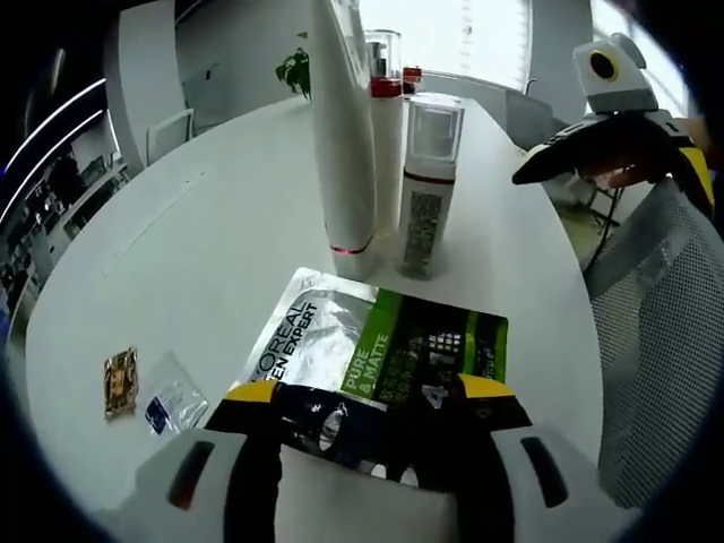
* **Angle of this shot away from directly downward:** 42°
